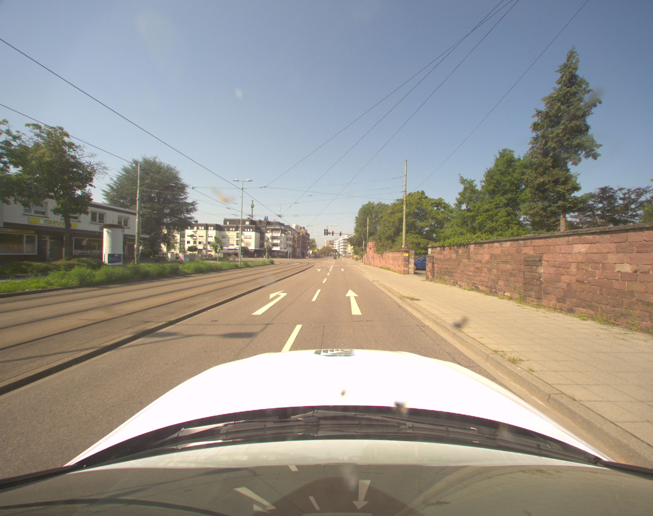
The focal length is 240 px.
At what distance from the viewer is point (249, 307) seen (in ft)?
25.2

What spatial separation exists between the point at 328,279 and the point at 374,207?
137ft

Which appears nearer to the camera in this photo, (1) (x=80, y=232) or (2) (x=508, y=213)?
(1) (x=80, y=232)

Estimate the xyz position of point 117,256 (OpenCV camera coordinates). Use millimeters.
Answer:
(-20406, -6, 23319)

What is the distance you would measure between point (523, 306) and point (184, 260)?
3879 centimetres

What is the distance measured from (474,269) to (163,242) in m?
54.7

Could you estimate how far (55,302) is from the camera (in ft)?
25.3

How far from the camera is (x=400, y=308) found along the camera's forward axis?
7.23 metres

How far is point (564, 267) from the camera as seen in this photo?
5.91 m

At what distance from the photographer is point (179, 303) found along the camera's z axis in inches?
310

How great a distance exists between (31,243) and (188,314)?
1243 inches

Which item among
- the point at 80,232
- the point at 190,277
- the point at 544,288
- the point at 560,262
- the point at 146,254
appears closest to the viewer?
the point at 560,262

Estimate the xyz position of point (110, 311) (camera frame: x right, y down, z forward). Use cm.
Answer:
(-603, 150, 669)

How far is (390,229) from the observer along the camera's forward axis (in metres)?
43.7

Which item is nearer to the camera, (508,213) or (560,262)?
(560,262)

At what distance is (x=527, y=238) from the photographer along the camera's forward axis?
7.02m

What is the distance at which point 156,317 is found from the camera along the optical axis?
6097 millimetres

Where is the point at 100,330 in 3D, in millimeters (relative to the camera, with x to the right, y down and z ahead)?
(-4751, 1515, 5042)

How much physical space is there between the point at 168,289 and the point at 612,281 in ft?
46.5

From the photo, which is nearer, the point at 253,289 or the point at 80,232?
the point at 253,289

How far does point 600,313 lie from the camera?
200 inches

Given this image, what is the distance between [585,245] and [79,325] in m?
11.3

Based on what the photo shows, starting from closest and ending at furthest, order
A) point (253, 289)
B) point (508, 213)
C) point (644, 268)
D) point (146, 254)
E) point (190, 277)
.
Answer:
point (644, 268) → point (253, 289) → point (190, 277) → point (508, 213) → point (146, 254)
